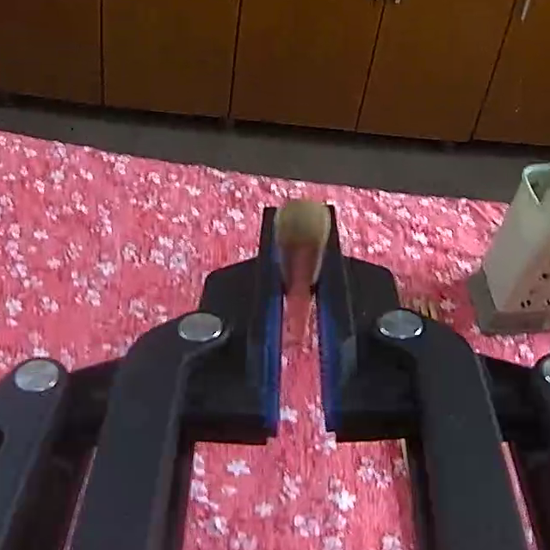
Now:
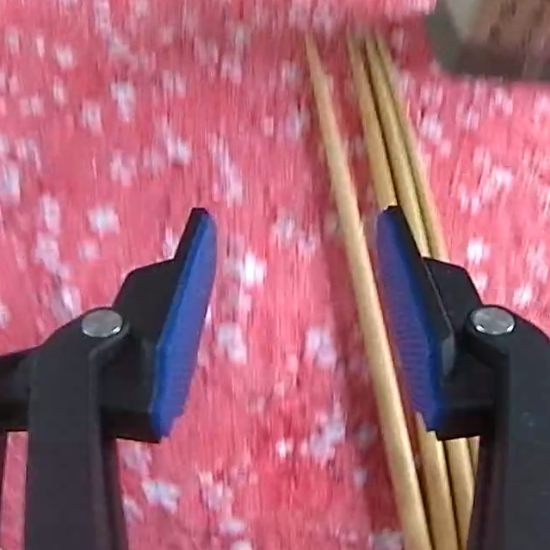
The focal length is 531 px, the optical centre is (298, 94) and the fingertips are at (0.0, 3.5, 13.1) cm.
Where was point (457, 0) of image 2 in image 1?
[496, 283]
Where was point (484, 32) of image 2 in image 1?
[515, 306]
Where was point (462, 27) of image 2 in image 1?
[498, 303]
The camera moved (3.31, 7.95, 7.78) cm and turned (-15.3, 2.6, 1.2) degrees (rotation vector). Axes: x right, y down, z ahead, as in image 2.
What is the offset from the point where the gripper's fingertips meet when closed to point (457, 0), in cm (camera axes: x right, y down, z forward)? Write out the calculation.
In image 1: (496, 283)
Lens distortion: too large to triangulate
Depth ≈ 27.1 cm
Right of the camera ≈ 8.5 cm
Down from the camera ≈ -5.0 cm
Offset = (right, down, depth) - fingertips = (8.5, -5.0, 27.1) - (0.0, 3.5, 13.1) = (8.5, -8.5, 14.0) cm
Is that point where the fingertips would close? no
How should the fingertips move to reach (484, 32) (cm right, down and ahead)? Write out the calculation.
In image 1: (515, 306)
Lens distortion: too large to triangulate
Depth ≈ 25.8 cm
Right of the camera ≈ 9.5 cm
Down from the camera ≈ -3.2 cm
Offset = (right, down, depth) - fingertips = (9.5, -3.2, 25.8) - (0.0, 3.5, 13.1) = (9.5, -6.7, 12.7) cm
Is that point where the fingertips would close? no
